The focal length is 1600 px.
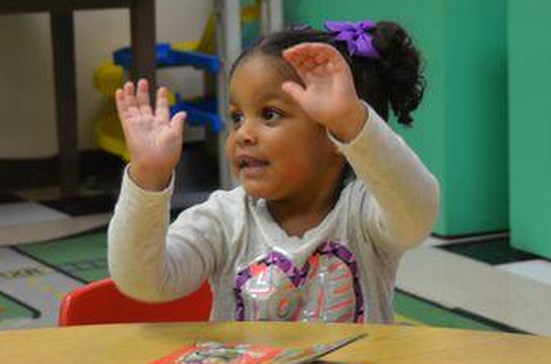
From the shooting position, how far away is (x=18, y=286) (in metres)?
3.51

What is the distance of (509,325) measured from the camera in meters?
3.07

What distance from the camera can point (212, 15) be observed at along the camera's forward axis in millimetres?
4806

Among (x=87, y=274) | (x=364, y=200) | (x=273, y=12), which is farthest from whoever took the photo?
(x=273, y=12)

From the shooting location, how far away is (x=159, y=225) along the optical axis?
1542 millimetres

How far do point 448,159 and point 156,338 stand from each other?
2.59m

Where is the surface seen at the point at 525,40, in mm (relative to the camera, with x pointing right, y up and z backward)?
(573, 325, -3650)

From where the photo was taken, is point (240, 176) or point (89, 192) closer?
point (240, 176)

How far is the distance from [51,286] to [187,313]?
5.90 ft

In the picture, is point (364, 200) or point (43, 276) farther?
point (43, 276)

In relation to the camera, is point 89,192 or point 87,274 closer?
point 87,274

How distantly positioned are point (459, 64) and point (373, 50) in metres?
2.07

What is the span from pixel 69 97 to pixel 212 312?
2.96 metres

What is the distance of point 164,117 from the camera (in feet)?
4.88

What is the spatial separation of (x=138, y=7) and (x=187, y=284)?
236 centimetres

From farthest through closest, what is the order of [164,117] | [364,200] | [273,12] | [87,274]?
[273,12], [87,274], [364,200], [164,117]

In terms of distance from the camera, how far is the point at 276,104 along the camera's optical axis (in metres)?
1.75

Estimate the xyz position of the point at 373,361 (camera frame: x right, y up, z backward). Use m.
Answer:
(0.08, -0.14, -1.28)

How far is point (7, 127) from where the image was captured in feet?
15.5

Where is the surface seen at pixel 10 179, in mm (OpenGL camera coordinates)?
(-778, 8, -4733)

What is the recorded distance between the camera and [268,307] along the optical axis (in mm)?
1709

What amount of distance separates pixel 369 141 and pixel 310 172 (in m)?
0.24

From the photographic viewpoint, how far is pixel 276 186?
1724 millimetres
